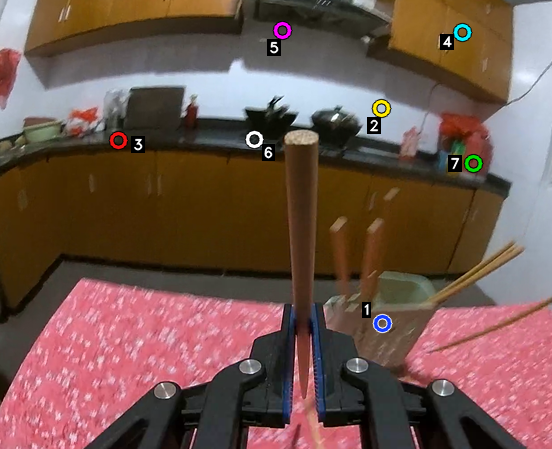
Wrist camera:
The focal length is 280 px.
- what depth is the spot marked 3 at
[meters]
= 1.25
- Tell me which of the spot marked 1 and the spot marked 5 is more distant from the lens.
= spot marked 5
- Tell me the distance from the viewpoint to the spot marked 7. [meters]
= 1.59
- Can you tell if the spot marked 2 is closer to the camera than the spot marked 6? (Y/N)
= N
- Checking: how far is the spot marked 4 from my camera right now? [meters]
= 1.21
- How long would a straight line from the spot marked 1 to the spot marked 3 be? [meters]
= 1.48
